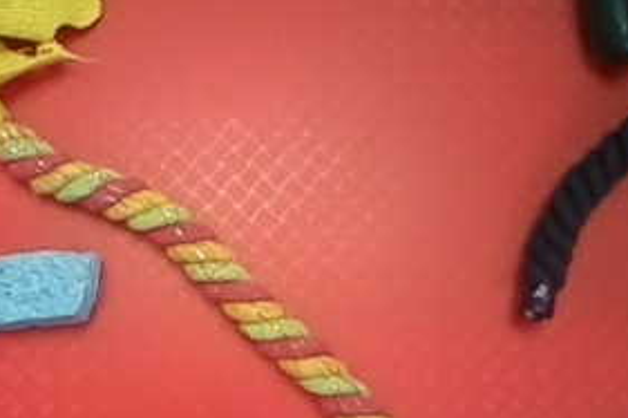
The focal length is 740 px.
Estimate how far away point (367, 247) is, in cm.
28.7
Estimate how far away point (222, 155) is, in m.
0.290
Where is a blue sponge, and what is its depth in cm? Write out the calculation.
Position in the image: (10, 293)
Edges: (3, 254), (10, 330)
Span in the image = sqrt((10 - 3)^2 + (330 - 254)^2) = 76 px
Real span: about 2.8 cm
Distance = focal length * real span / span in the image = 740 * 2.8 / 76 = 27.3 cm
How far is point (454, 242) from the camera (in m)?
0.287
